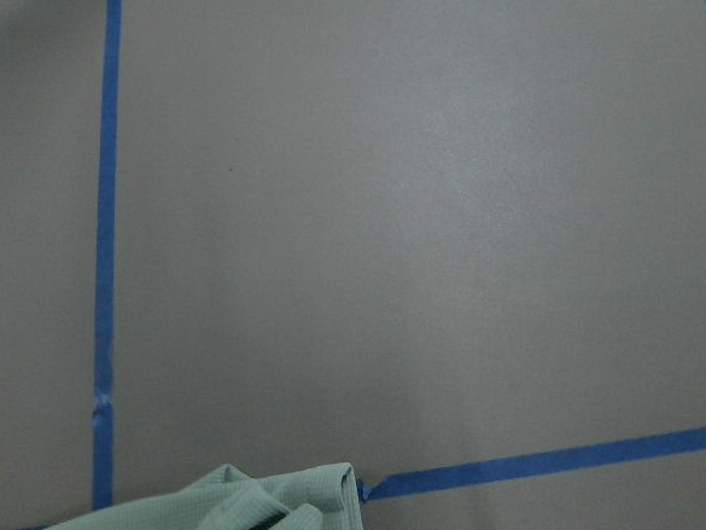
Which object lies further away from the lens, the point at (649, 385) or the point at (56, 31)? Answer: the point at (56, 31)
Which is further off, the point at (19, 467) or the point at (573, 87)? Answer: the point at (573, 87)
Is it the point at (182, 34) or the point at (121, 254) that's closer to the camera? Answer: the point at (121, 254)
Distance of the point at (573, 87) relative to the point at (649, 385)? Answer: roughly 184 mm
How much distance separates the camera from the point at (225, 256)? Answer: roughly 316 mm
